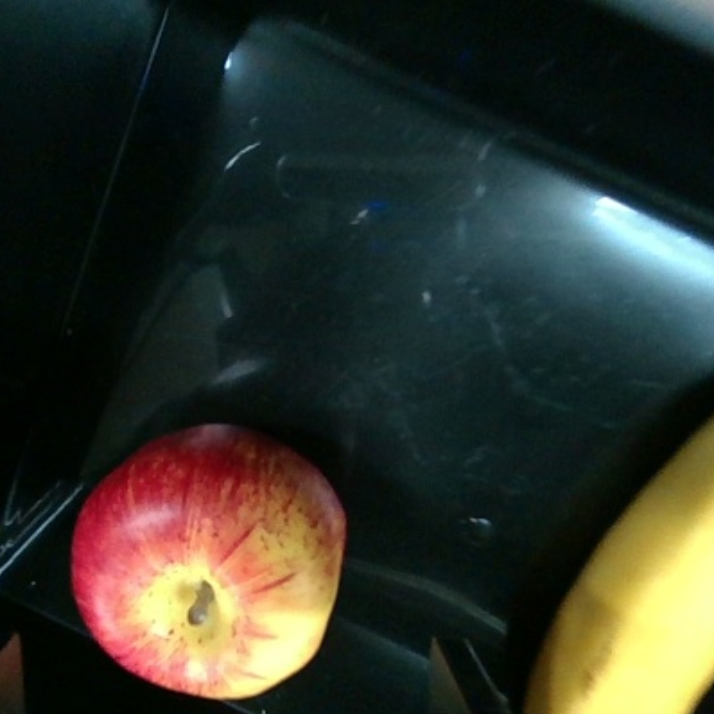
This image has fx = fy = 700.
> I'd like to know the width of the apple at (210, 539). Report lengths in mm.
69
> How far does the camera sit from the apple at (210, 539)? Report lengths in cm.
16.7
